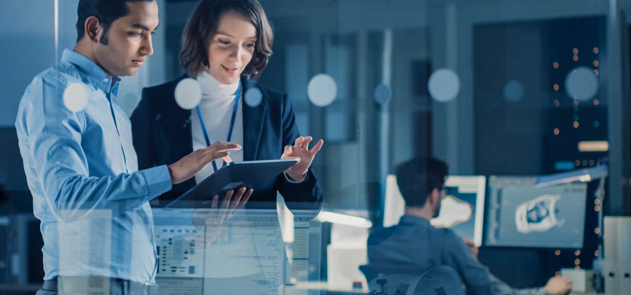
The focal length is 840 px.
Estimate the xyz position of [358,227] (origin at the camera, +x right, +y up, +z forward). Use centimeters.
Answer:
(16, -30, 315)

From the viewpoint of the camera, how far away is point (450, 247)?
3218mm

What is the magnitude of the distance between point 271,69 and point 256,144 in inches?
10.2

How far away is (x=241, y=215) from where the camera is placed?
250 cm

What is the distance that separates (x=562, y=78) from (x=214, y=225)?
2.24 meters

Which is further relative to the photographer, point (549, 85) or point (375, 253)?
point (549, 85)

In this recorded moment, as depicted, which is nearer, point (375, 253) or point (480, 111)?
point (375, 253)

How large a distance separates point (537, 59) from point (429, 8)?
74cm

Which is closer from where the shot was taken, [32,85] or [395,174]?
[32,85]

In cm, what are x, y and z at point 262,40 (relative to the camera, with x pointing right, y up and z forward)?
(-17, 33, 262)

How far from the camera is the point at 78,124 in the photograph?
7.59ft

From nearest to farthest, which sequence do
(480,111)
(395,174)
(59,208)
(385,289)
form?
(59,208)
(385,289)
(395,174)
(480,111)

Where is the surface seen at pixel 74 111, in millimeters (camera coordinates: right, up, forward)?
(-670, 101, 2320)

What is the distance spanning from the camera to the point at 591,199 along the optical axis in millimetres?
3322

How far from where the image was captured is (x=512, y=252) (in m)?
3.37

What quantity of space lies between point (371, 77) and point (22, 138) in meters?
2.64

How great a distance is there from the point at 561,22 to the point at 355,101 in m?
1.14

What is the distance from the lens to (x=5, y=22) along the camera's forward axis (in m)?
4.01

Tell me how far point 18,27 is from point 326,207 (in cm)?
191

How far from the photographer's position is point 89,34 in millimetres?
2450

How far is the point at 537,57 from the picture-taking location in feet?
13.7

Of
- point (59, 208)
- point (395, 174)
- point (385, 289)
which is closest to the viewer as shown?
point (59, 208)

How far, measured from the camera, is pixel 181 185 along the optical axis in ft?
7.98
